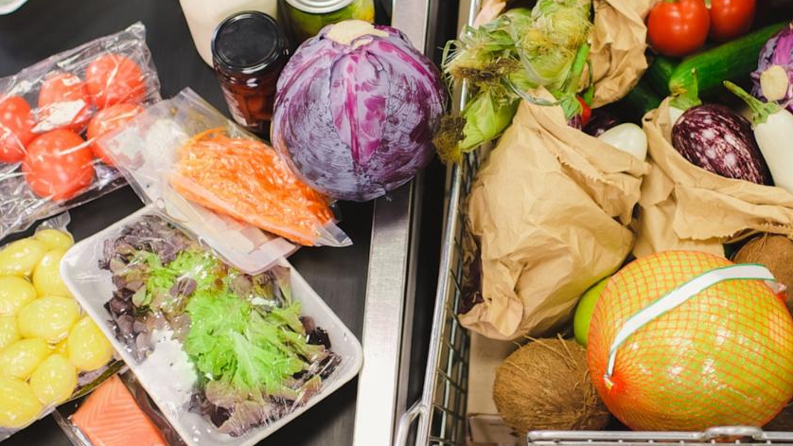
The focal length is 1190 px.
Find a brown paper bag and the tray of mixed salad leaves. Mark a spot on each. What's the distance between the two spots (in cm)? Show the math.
Brown paper bag: at (546, 223), depth ≈ 94.6 cm
Tray of mixed salad leaves: at (208, 332), depth ≈ 95.6 cm
Offset in the image plane ≈ 28.4 cm
Depth offset = 95.6 - 94.6 = 1.0 cm
Distance = √(offset in the image plane² + depth offset²) = √(28.4² + 1.0²) = 28.4 cm
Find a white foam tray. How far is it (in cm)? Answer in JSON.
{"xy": [180, 408], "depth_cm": 94.8}
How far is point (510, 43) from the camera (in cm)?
95.1
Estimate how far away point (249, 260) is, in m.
0.98
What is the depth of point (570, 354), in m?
1.00
